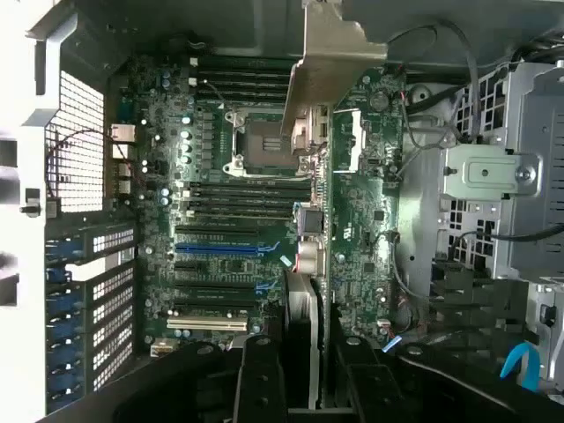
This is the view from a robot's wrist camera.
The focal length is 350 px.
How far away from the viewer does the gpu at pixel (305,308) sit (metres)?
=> 0.127 m.
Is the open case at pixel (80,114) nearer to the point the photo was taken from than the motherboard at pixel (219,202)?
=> Yes.
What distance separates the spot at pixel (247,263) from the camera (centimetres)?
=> 38.0 cm.
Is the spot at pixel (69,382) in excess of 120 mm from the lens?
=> Yes.
